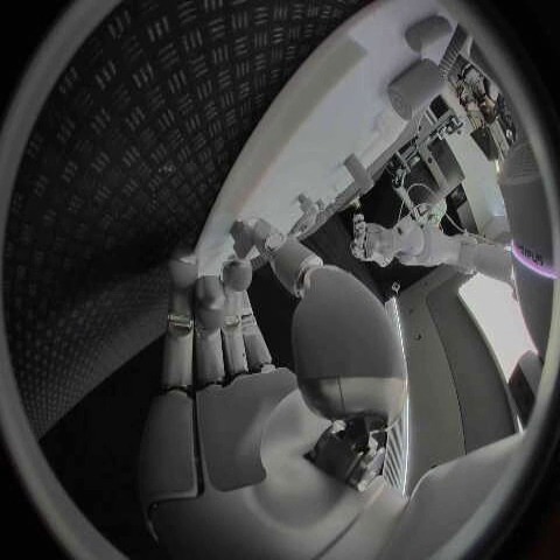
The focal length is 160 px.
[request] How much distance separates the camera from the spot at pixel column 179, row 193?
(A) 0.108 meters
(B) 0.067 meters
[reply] (B)
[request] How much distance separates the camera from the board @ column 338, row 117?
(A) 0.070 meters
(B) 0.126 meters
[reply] (A)
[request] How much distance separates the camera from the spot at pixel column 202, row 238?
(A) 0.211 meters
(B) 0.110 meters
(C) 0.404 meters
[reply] (B)
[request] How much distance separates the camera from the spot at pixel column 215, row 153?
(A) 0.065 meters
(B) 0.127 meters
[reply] (A)
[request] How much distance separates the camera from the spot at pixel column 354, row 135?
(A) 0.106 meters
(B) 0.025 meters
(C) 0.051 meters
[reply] (A)
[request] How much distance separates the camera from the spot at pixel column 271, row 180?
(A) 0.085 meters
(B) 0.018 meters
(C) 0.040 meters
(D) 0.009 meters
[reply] (A)
